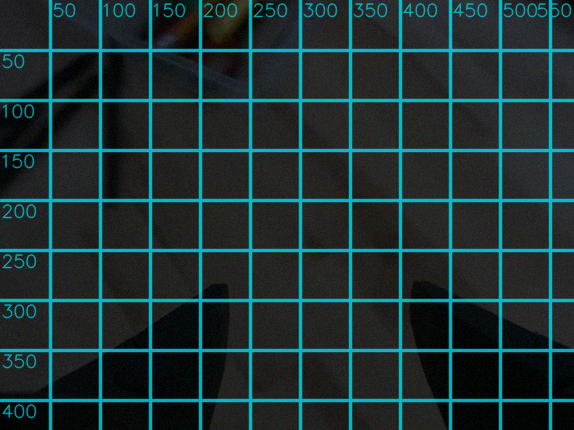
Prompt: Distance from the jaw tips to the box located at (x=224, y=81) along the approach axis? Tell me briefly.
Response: 219 mm along the approach axis.

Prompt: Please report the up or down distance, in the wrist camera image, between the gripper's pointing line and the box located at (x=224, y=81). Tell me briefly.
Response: Looks like 52 mm up.

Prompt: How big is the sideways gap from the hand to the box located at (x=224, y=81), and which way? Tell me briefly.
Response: Approximately 57 mm left.

